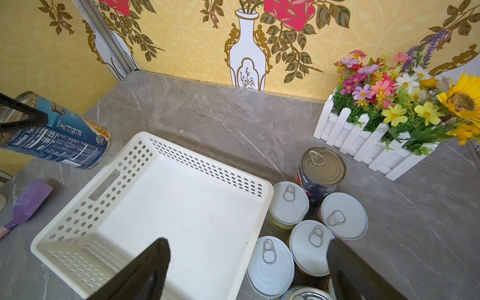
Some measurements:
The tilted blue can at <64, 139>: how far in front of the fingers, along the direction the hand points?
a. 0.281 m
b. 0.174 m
b
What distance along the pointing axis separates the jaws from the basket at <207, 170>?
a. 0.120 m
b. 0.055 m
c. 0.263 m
c
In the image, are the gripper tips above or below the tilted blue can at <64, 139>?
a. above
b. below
b
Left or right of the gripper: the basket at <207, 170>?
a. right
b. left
b
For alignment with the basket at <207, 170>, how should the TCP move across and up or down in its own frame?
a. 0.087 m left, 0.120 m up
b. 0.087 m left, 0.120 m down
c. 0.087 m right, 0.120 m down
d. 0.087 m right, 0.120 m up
b
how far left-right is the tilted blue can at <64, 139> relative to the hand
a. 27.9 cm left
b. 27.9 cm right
a
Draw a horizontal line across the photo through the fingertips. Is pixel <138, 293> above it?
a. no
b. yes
a
